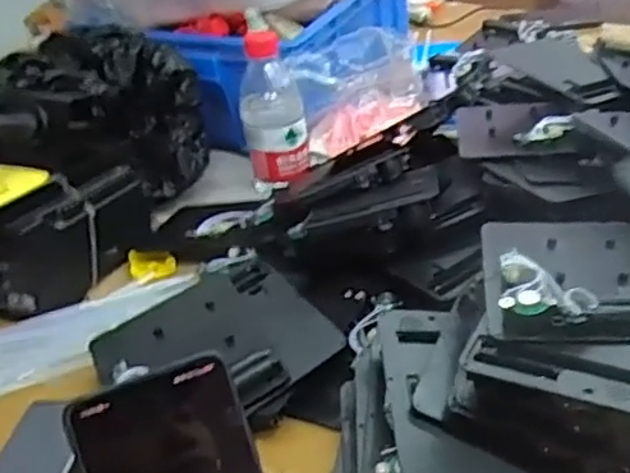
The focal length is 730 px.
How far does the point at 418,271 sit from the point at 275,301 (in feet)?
0.374

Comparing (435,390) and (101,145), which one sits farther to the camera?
(101,145)

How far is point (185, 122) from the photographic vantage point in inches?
33.13

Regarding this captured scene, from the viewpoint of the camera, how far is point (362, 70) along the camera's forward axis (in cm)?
79.3

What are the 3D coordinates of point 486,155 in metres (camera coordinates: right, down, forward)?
(0.147, -0.070, 0.614)

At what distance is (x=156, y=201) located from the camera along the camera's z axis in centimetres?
81.5

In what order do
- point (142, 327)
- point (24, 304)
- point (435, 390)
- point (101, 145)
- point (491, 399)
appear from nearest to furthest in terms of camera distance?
point (491, 399) → point (435, 390) → point (142, 327) → point (24, 304) → point (101, 145)

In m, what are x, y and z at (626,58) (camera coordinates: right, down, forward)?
(0.316, -0.182, 0.695)

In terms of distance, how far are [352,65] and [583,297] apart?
0.462 meters

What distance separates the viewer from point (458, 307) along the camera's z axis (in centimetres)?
52.1

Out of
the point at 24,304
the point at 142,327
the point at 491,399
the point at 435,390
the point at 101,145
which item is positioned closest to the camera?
the point at 491,399

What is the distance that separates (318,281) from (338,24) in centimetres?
41.0

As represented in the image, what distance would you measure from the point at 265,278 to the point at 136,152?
0.268 metres

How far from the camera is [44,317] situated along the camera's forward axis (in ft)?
2.260

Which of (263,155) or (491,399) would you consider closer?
(491,399)

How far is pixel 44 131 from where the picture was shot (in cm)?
67.9

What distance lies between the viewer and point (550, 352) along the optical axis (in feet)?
1.325

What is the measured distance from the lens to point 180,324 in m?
0.598

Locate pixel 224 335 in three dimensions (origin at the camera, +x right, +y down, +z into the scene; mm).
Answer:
(-64, 73, 573)

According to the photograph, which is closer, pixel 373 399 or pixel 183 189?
pixel 373 399

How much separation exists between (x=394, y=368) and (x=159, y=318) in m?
0.221

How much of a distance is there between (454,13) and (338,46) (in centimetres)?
55.4

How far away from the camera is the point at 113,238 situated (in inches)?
28.39
